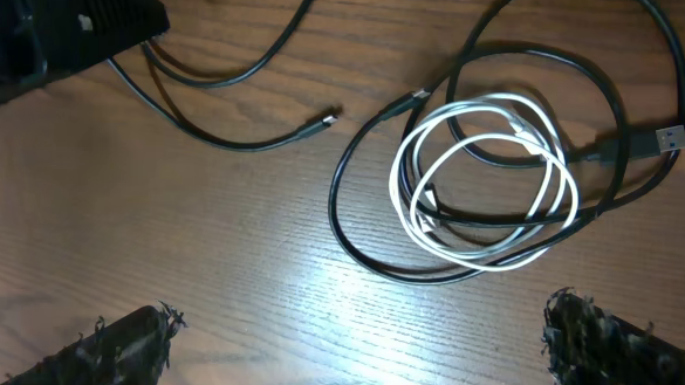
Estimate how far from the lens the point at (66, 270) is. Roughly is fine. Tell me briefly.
It's 34 centimetres away.
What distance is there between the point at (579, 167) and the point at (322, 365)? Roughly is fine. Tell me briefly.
I get 22 centimetres.
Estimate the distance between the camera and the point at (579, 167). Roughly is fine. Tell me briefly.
Somewhere near 22 centimetres.
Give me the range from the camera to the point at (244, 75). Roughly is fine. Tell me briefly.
Close to 26 centimetres.
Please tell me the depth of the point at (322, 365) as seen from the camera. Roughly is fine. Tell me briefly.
The depth is 29 centimetres.
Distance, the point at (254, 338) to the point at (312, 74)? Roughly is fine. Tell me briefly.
approx 21 centimetres
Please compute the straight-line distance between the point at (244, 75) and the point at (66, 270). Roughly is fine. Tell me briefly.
It comes to 25 centimetres.
